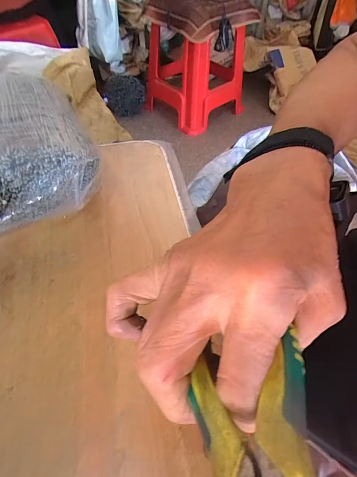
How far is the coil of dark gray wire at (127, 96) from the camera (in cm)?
158.8
